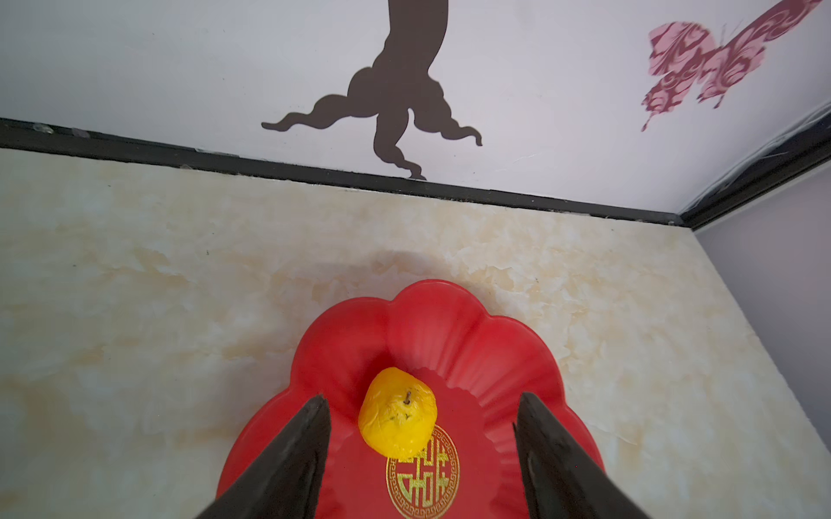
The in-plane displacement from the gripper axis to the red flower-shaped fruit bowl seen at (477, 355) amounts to 0.052 m to the right and 0.109 m down.
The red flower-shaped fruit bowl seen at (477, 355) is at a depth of 0.260 m.
